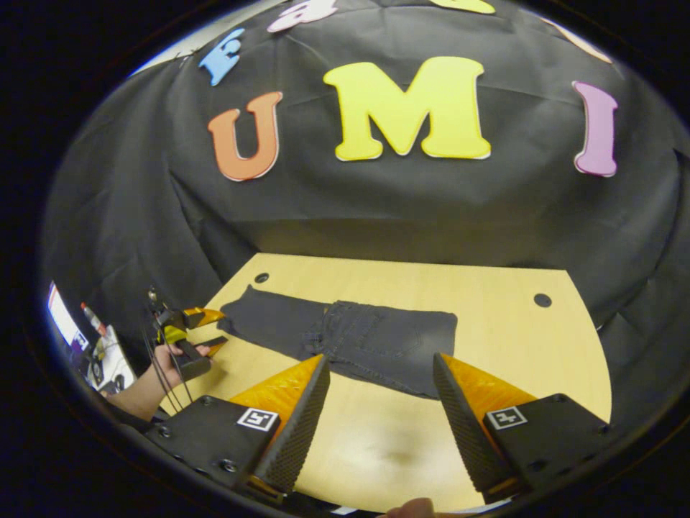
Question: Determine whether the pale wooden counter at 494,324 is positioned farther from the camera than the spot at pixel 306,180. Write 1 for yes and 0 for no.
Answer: 0

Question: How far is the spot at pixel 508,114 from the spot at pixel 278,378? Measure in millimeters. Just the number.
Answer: 627

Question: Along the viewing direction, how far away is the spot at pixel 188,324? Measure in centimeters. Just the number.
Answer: 40.9

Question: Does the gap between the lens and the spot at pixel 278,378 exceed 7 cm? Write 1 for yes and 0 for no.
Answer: 1

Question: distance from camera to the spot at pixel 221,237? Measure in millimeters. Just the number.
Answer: 896

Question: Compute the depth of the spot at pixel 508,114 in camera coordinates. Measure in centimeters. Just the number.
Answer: 32.3

